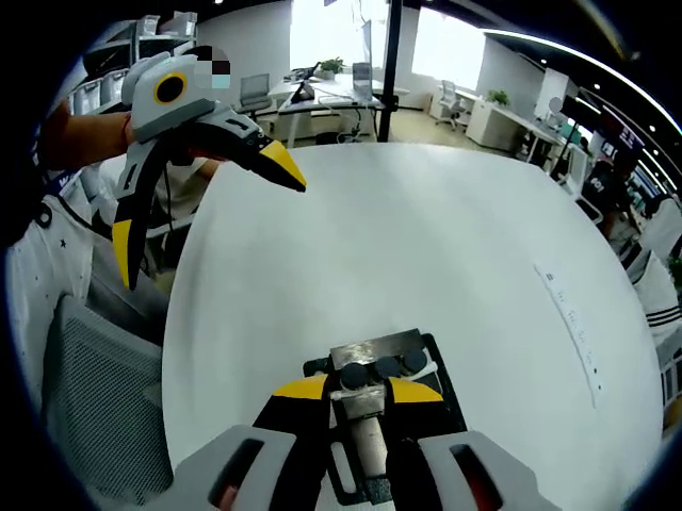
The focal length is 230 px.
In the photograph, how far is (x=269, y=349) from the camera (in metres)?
0.217

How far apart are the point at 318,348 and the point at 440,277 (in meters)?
0.180

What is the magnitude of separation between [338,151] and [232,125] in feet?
1.290

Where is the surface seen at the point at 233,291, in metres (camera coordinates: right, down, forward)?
(-0.147, 0.027, 0.257)

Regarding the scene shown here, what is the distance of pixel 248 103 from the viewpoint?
7.767 ft

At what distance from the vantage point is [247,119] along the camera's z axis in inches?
6.10

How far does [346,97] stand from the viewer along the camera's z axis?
1.682 feet

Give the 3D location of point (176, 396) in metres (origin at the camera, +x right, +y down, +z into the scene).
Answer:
(-0.197, 0.143, 0.167)

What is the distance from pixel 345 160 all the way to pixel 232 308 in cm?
39.3

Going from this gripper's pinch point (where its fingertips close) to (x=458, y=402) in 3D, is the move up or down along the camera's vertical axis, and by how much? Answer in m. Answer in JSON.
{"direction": "down", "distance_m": 0.077}

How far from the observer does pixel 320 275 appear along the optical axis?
278 millimetres

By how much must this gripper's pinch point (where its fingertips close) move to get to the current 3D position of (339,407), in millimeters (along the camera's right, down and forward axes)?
(-14, 52, 36)

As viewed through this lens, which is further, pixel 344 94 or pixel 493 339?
pixel 344 94

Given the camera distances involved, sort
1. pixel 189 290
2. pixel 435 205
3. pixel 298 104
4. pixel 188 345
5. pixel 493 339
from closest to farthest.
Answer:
1. pixel 188 345
2. pixel 493 339
3. pixel 189 290
4. pixel 435 205
5. pixel 298 104

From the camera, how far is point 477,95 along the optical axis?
2972 millimetres

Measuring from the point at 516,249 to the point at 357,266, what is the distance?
294 mm

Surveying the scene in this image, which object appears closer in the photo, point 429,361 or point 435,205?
point 429,361

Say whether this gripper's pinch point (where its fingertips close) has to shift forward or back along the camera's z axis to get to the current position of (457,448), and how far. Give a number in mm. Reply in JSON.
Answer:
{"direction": "back", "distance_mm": 79}

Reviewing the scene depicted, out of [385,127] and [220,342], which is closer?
[220,342]

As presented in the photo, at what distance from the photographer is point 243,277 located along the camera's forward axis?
0.270 metres

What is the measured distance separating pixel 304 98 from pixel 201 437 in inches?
31.04

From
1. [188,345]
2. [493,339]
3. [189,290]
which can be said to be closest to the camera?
[188,345]

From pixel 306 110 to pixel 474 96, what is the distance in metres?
4.347

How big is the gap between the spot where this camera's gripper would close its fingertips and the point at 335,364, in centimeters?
4.9

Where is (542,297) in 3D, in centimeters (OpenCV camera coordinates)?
(31.2, 4.6, 26.9)

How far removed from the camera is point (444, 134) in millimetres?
2868

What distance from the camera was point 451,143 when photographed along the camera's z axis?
103.26 inches
